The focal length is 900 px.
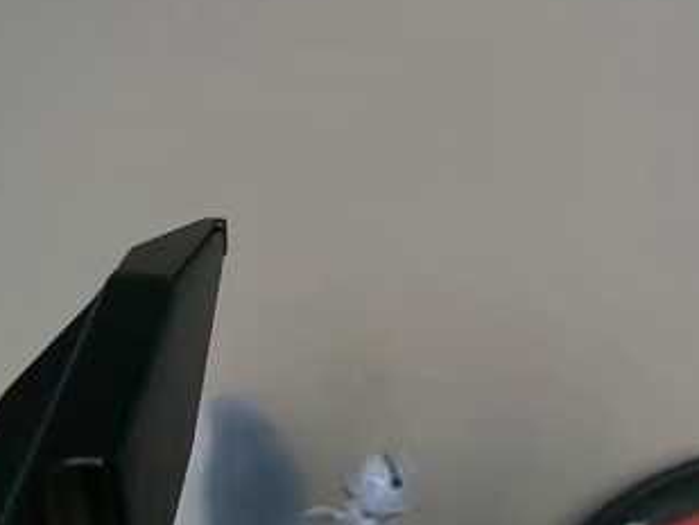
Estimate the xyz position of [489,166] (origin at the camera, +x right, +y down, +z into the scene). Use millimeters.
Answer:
(56, -38, 350)

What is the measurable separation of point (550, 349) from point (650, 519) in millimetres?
64

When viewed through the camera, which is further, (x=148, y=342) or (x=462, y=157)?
(x=462, y=157)

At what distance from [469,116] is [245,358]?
0.438ft

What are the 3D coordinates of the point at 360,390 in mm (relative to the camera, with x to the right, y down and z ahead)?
(4, 44, 315)

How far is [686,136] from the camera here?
333mm

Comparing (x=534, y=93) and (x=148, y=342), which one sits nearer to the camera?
(x=148, y=342)

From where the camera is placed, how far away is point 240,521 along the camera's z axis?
300 mm

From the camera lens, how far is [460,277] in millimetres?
328

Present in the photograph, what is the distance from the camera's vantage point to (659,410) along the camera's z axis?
0.28 m

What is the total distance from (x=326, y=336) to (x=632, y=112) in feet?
0.49

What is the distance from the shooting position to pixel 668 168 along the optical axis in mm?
328

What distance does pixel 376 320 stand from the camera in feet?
1.08

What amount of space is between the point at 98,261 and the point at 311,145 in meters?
0.10

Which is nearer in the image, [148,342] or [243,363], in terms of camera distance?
[148,342]

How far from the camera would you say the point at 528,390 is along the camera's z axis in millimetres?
299

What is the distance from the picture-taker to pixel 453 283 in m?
0.33

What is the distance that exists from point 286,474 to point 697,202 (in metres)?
0.17

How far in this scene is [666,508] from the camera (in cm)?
26.6

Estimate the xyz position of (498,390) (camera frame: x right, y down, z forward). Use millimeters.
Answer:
(50, 43, 301)
